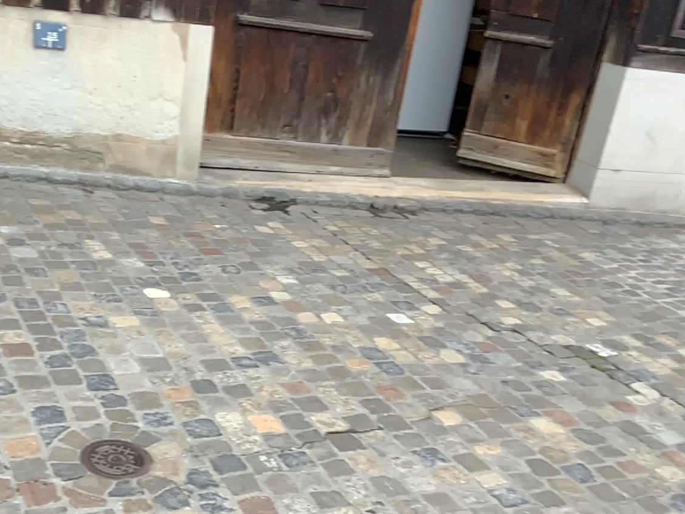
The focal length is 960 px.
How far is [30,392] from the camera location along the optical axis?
2.69 m

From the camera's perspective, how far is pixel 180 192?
478 cm

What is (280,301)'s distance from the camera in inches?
147

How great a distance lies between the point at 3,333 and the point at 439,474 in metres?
1.43

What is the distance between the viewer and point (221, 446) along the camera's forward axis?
2.62 meters

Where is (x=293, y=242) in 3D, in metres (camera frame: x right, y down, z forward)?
(-0.23, -0.07, 4.45)

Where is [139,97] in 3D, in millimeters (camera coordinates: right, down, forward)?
(-1010, -796, 4768)

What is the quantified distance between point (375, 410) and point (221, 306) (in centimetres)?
85

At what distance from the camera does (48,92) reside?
4.58m

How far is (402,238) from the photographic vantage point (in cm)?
488

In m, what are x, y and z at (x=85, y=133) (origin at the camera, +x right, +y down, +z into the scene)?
(-1.28, -0.61, 4.72)

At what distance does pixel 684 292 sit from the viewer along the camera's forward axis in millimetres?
4882

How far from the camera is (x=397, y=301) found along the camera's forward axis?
398cm

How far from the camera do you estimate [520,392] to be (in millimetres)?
3331
